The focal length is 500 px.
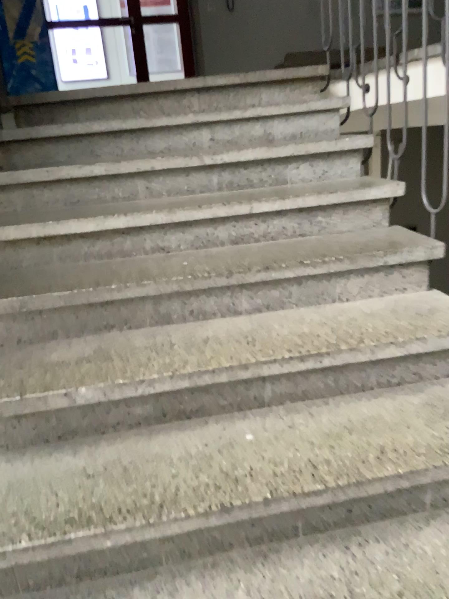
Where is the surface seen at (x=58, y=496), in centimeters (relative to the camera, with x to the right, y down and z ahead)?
(-36, 44, 110)

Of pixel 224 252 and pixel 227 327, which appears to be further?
pixel 224 252

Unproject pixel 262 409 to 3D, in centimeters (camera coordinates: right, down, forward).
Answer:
(10, 31, 135)

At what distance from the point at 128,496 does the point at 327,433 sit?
49 cm

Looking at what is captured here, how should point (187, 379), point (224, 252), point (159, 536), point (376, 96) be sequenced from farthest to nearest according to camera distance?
point (376, 96), point (224, 252), point (187, 379), point (159, 536)

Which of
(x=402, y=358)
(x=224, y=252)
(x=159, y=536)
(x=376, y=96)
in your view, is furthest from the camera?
(x=376, y=96)

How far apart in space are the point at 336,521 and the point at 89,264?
1114mm

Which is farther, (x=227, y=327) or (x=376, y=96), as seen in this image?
(x=376, y=96)

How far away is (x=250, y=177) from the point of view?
204cm

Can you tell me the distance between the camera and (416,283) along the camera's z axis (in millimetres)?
1646

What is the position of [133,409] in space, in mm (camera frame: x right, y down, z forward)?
(-234, 302, 1307)

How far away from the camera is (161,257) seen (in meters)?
1.74

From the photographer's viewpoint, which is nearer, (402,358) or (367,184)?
(402,358)

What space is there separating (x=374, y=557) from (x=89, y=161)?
71.2 inches

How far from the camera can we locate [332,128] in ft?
7.44

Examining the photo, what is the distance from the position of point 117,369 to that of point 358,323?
2.28 feet

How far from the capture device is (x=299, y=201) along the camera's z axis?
1790 millimetres

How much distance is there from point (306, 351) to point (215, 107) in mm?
1409

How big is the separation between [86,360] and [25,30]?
10.0ft

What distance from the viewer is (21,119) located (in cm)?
234

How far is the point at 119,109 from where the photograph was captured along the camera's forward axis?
2381 mm

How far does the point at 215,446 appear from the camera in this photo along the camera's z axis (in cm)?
123

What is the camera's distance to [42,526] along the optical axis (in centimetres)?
102
